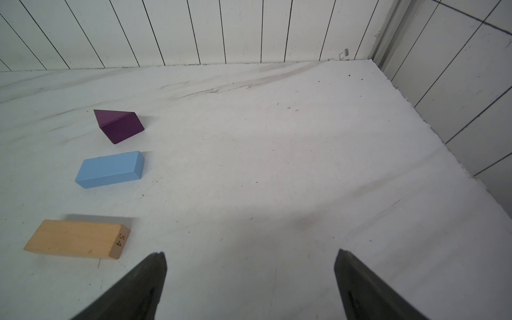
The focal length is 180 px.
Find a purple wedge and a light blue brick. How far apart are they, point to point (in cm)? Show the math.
Purple wedge: at (119, 126), depth ≈ 22.7 cm
Light blue brick: at (110, 168), depth ≈ 19.5 cm
Difference in the image plane ≈ 5.1 cm
Depth difference = 22.7 − 19.5 = 3.2 cm
Distance = √(difference in the image plane² + depth difference²) = √(5.1² + 3.2²) = 6.0 cm
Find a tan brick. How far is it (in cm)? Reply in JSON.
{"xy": [76, 239], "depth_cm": 15.4}
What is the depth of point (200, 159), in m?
0.219
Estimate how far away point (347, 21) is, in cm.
34.0
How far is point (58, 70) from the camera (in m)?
0.365
